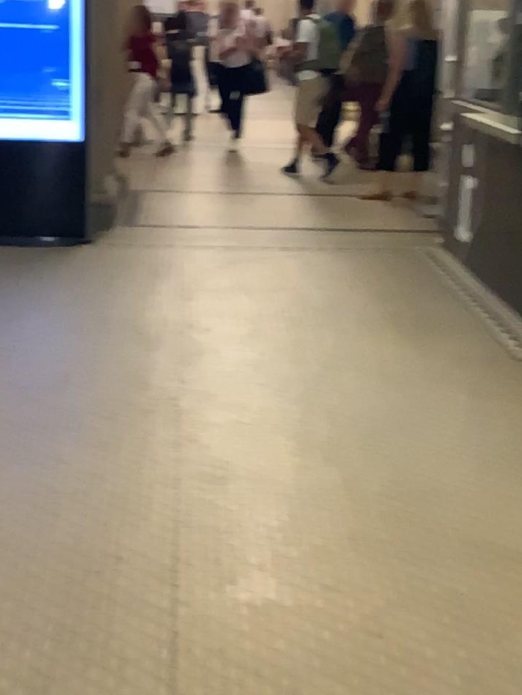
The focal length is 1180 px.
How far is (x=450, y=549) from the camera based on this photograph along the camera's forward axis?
3.39 metres

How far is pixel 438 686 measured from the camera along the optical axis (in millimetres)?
2718

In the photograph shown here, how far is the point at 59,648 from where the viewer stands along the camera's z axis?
281cm

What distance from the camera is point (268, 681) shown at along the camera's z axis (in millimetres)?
2712

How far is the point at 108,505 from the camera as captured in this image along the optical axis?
11.8 ft

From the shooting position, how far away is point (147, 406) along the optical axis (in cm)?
445

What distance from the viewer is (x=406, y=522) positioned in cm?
356

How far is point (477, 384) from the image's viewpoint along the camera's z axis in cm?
487
